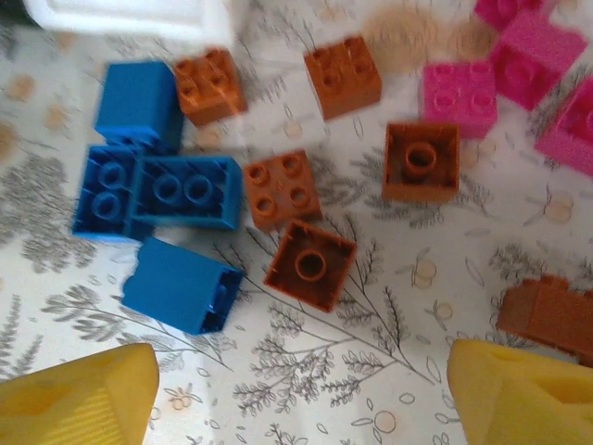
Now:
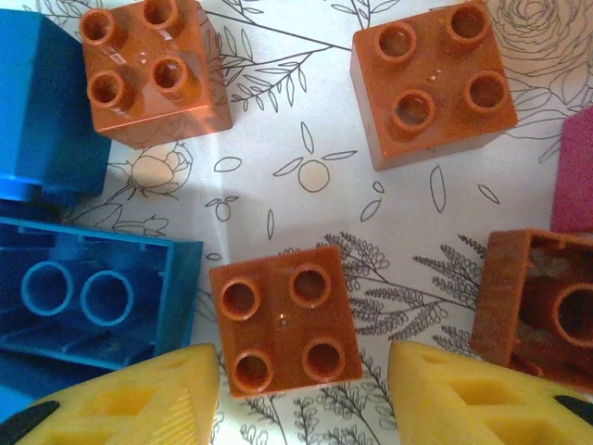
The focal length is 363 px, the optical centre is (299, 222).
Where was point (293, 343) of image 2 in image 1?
[284, 192]
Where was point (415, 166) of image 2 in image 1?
[345, 118]
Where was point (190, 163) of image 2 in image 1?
[227, 132]
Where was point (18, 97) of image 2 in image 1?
[152, 94]
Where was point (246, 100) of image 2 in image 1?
[254, 98]
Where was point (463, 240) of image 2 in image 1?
[374, 150]
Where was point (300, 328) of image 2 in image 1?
[288, 184]
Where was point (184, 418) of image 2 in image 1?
on the gripper
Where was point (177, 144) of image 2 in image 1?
[219, 123]
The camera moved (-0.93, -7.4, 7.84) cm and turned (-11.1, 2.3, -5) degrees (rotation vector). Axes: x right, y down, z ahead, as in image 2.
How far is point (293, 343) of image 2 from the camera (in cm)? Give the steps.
In image 1: (284, 192)
Lens distortion: small
With the camera's turn undone = (284, 192) rotated by (11.1, -2.3, 5) degrees = (274, 117)
Disparity in y = 117 − 343 = -226 px
Pixels from centre = 117 − 222 = -105 px
Depth = (focal length × move down − pixels from centre × move ahead) / disparity = (363 × (-7.4) − (-105) × 7.84) / (-226) = (-2686.2 − (-823.2)) / (-226) = -1863 / (-226) = 8.2 cm
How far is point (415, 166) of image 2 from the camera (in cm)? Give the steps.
In image 1: (345, 118)
Lens distortion: small
With the camera's turn undone = (345, 118) rotated by (11.1, -2.3, 5) degrees = (346, 41)
Disparity in y = 41 − 166 = -125 px
Pixels from centre = 41 − 222 = -181 px
Depth = (focal length × move down − pixels from centre × move ahead) / disparity = (363 × (-7.4) − (-181) × 7.84) / (-125) = (-2686.2 − (-1419.04)) / (-125) = -1267.16 / (-125) = 10.1 cm
